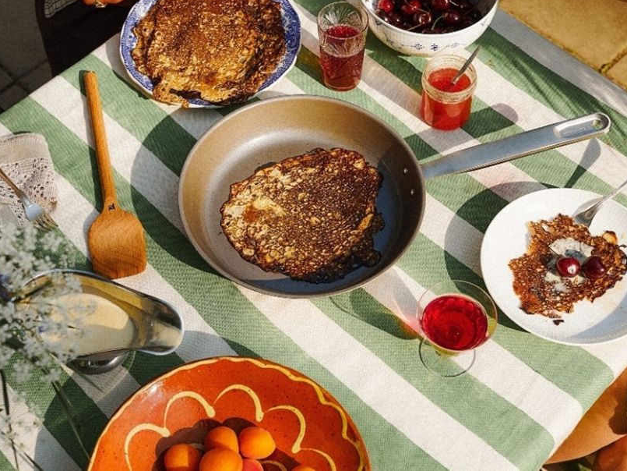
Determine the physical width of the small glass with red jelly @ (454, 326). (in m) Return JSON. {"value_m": 0.082}
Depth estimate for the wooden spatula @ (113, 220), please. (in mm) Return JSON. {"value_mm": 1095}
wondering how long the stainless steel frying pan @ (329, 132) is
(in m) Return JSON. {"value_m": 0.511}
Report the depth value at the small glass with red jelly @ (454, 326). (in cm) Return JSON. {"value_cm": 107.1}
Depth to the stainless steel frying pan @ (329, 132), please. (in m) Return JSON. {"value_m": 1.183}
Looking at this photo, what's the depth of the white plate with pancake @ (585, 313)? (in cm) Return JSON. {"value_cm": 107.6}
